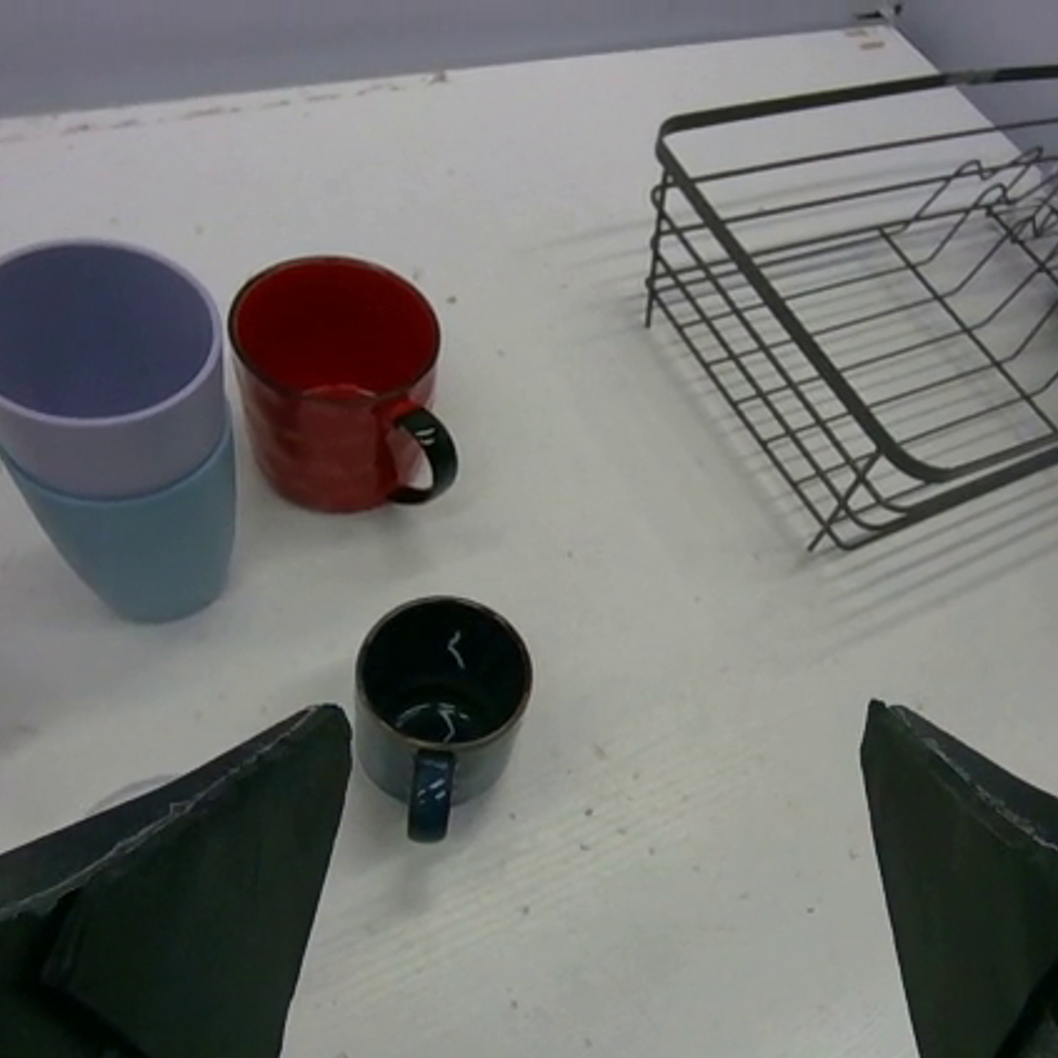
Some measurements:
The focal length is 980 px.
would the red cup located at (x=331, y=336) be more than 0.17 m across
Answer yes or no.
No
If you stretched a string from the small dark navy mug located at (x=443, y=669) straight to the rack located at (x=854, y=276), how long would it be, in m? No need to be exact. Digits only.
0.42
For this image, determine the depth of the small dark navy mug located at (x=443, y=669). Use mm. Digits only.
405
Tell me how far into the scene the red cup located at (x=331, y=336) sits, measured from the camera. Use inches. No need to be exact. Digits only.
18
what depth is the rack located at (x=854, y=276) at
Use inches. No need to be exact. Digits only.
26
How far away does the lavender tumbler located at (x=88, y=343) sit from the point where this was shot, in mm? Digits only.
348
